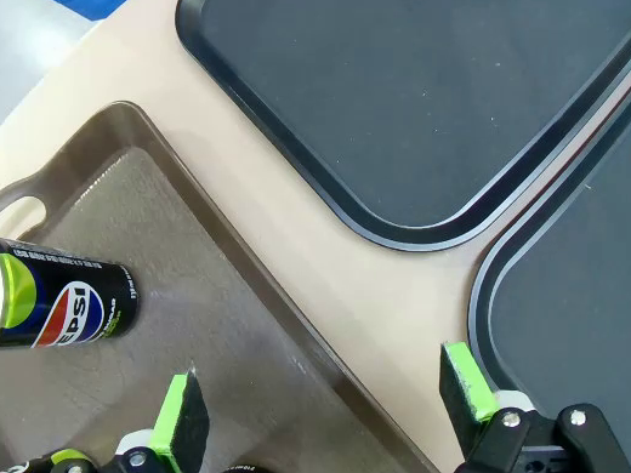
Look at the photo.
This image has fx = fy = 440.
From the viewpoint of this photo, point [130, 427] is 24.8 centimeters away.
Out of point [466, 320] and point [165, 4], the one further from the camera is point [165, 4].
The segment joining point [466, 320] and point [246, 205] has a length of 14.5 centimeters.
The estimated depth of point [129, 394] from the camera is 25.1 centimeters.
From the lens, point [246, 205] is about 26.0 centimeters away.
